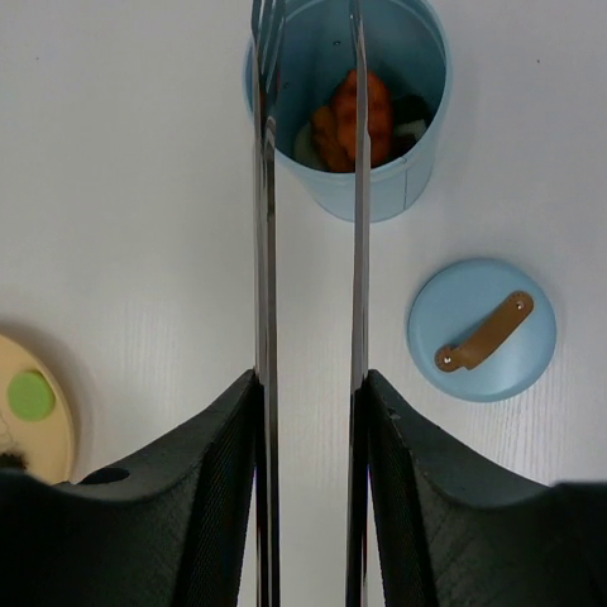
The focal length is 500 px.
Measured from the fingertips, the lunch box seen at x=386, y=190 is 17.1cm away.
The lid seen at x=512, y=367 is located 26.0cm from the end effector's fingertips.
